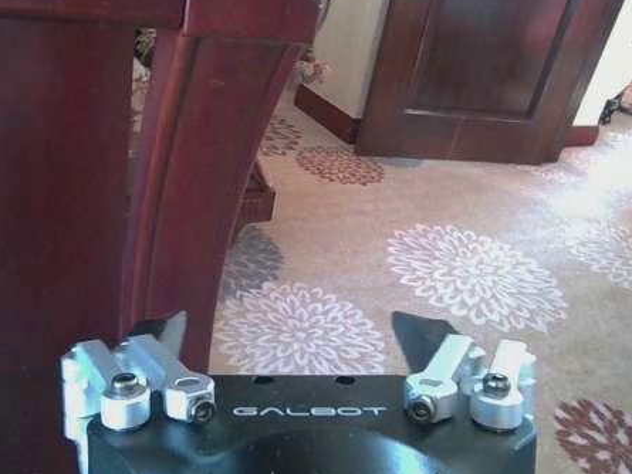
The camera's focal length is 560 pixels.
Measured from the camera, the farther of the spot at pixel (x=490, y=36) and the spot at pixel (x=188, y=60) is the spot at pixel (x=490, y=36).
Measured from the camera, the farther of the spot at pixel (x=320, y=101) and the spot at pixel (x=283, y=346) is the spot at pixel (x=320, y=101).
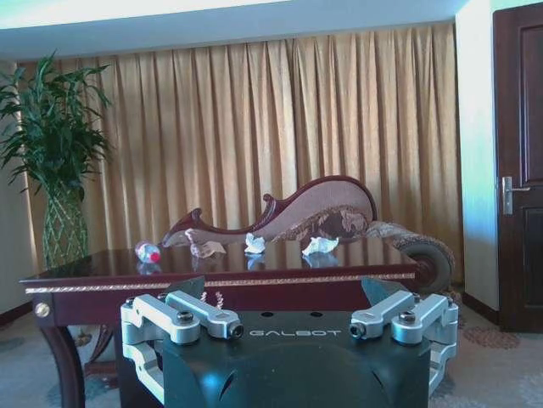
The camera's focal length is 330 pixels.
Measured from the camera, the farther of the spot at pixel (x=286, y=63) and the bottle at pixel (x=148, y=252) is the spot at pixel (x=286, y=63).
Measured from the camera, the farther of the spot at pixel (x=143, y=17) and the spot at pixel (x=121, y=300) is the spot at pixel (x=143, y=17).
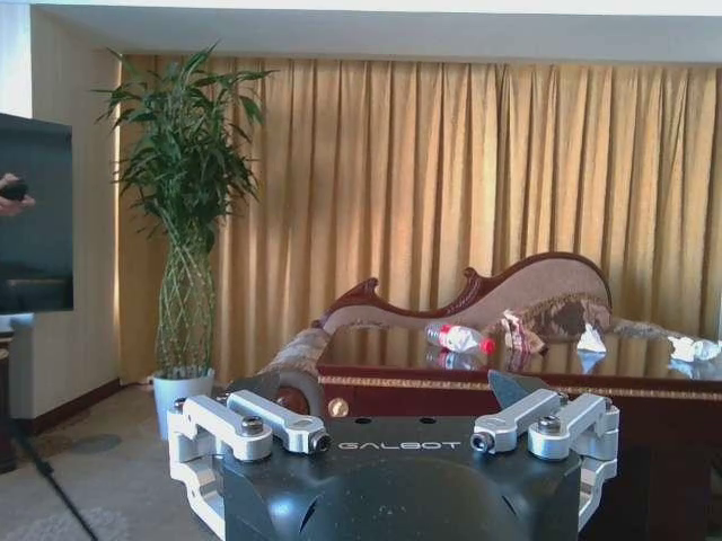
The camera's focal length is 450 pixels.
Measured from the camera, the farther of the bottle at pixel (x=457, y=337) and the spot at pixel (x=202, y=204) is the spot at pixel (x=202, y=204).
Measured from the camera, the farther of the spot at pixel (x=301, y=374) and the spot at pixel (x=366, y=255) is the spot at pixel (x=366, y=255).
